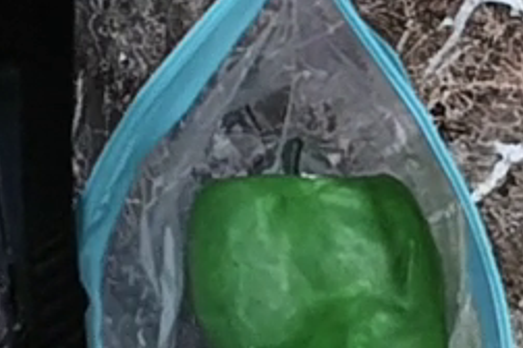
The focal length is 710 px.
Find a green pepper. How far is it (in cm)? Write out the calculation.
Position in the image: (316, 270)
Opposite edges: (211, 345), (444, 321)
Apparent size = sqrt((444 - 211)**2 + (345 - 321)**2) = 234 px
Actual size ~ 6.0 cm
Distance from the camera = focal length * actual size / apparent size = 710 * 6.0 / 234 = 18.2 cm
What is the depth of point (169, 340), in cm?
29.7
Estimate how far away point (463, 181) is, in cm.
24.9
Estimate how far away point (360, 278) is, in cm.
16.8
